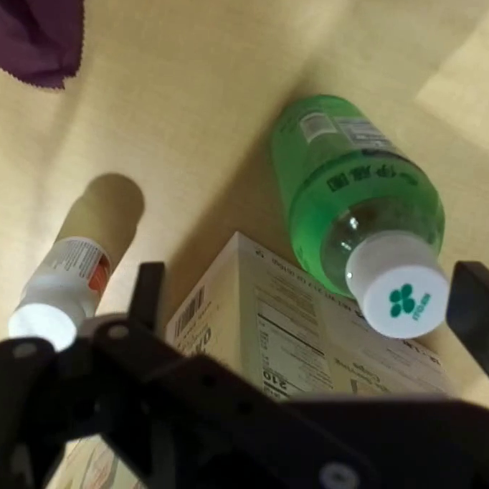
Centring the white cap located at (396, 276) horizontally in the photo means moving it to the left.
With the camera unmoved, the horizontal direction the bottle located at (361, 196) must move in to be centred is left.
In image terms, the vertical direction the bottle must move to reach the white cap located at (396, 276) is down.
